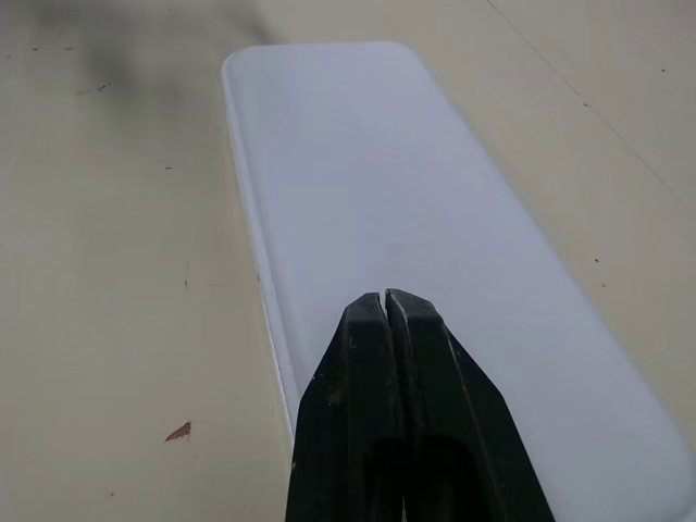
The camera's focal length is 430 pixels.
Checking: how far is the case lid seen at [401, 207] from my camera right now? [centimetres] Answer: 12.5 centimetres.
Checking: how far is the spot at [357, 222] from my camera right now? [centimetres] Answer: 12.0 centimetres.
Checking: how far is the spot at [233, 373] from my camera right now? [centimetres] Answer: 11.1 centimetres.
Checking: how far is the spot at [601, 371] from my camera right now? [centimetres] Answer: 10.2 centimetres.
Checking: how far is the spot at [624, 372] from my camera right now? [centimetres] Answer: 10.1 centimetres.
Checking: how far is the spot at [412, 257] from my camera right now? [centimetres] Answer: 11.6 centimetres.
